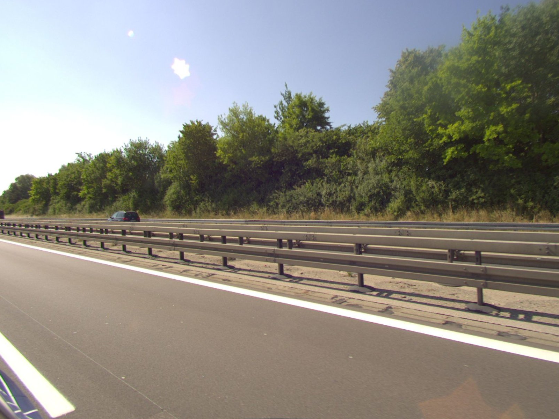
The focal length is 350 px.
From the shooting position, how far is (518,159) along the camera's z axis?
20.4 meters

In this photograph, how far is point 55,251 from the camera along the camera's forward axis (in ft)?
50.2

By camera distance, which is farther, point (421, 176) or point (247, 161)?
point (247, 161)

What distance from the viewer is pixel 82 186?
234 feet

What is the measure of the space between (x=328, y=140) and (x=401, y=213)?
1071cm

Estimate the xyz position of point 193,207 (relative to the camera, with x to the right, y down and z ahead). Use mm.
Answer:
(-10235, -168, 41536)

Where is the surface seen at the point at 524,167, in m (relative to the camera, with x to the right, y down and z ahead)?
(14.55, -2.46, 20.74)

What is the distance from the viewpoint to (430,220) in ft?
72.1

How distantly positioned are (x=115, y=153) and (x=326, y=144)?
41680mm

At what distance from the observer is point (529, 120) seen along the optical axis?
63.8 ft

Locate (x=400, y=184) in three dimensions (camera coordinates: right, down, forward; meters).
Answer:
(8.53, -1.72, 24.59)

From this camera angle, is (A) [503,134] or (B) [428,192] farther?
(B) [428,192]

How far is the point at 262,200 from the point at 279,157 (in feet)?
14.8

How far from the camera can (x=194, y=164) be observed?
4066cm

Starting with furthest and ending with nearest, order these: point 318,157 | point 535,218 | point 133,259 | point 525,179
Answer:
1. point 318,157
2. point 525,179
3. point 535,218
4. point 133,259

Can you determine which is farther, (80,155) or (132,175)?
(80,155)

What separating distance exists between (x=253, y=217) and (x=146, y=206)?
22956 millimetres

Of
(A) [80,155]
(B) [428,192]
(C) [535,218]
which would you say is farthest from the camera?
(A) [80,155]

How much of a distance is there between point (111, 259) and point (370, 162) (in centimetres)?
2104

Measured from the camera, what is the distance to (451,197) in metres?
22.2

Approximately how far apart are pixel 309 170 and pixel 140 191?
31.4m

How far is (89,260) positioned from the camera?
11.4 metres

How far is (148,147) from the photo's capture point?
2175 inches
